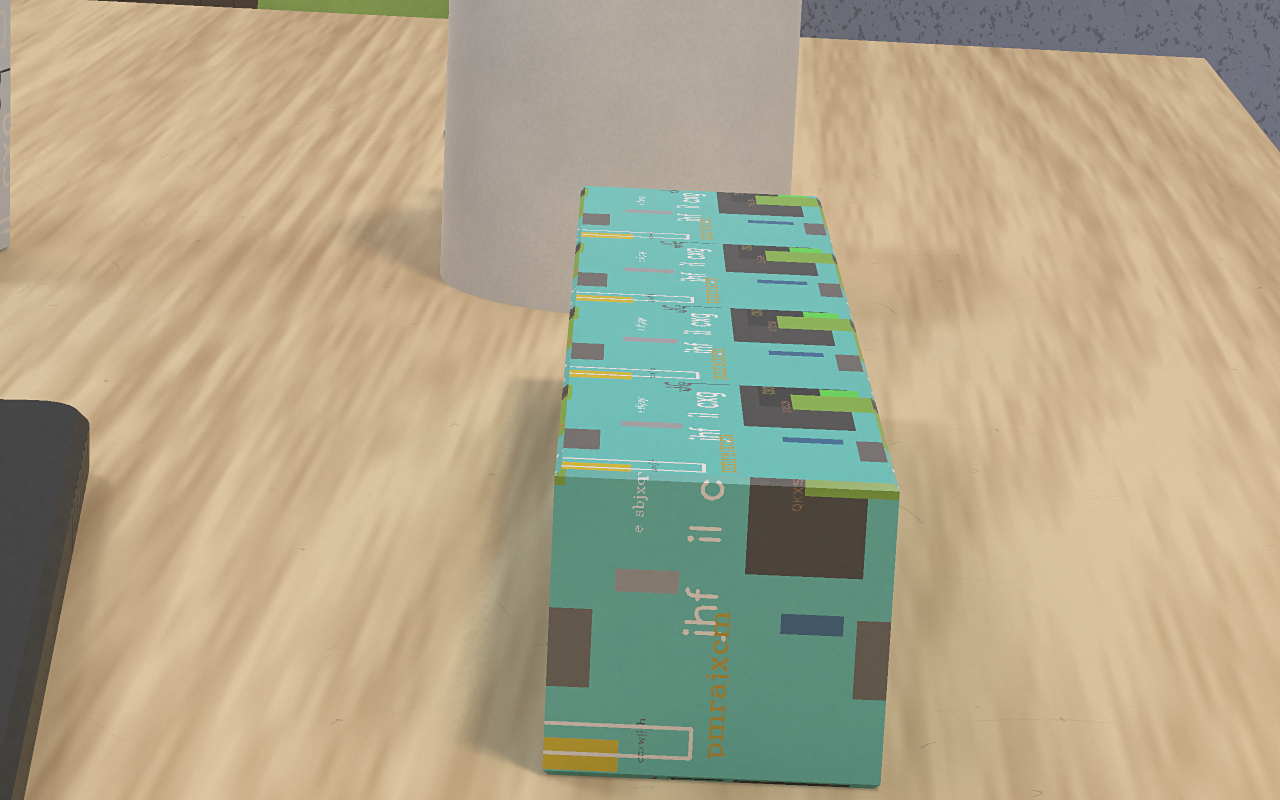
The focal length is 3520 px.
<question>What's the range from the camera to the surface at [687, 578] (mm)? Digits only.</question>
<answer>447</answer>
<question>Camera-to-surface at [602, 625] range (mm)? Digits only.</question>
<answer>449</answer>
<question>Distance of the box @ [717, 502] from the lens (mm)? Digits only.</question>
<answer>445</answer>
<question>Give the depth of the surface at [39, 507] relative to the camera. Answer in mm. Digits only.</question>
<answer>522</answer>
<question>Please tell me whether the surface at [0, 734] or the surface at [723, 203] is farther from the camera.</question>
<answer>surface at [723, 203]</answer>
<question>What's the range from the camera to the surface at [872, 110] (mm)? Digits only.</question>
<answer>1011</answer>
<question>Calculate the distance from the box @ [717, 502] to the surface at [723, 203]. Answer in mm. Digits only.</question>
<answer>191</answer>
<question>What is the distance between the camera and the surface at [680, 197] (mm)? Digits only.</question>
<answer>634</answer>
